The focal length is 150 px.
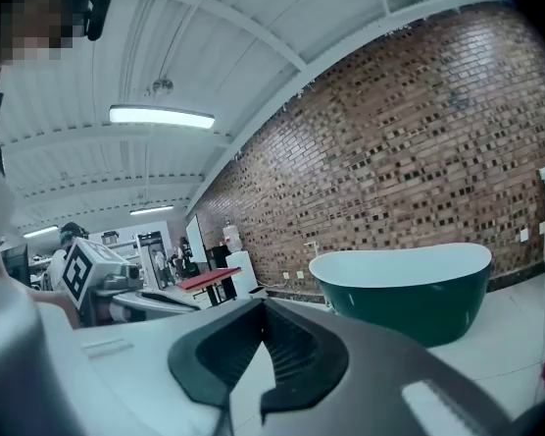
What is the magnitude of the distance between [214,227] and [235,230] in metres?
1.217

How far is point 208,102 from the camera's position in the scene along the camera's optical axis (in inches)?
64.88

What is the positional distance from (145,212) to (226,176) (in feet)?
9.317

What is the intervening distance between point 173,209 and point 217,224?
2.082 meters

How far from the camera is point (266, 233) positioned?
2122mm

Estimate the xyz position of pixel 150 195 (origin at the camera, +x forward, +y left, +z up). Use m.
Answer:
(3.322, 3.307, 0.653)

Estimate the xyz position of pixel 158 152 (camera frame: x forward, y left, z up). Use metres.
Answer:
(2.108, 1.985, 1.186)

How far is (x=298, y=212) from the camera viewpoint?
1.704 meters

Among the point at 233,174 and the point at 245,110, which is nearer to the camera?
the point at 245,110

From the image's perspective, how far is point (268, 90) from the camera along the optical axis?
5.560 feet

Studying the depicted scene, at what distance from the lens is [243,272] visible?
2185 mm

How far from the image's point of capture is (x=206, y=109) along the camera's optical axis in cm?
175.2

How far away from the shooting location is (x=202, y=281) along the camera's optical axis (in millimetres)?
1202

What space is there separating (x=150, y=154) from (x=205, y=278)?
239.6 cm

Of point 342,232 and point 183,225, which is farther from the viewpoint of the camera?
point 183,225

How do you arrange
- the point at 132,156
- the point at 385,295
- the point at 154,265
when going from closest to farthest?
the point at 385,295
the point at 132,156
the point at 154,265

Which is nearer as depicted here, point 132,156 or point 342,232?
point 342,232

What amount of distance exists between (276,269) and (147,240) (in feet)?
13.197

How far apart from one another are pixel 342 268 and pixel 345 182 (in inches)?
31.18

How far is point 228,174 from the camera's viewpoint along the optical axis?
2.571m

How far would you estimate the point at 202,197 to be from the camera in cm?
356.4

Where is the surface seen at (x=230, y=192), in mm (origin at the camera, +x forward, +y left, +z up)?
(2608, 747, 458)

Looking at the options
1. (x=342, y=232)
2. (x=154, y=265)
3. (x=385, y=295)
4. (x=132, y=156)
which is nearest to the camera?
(x=385, y=295)
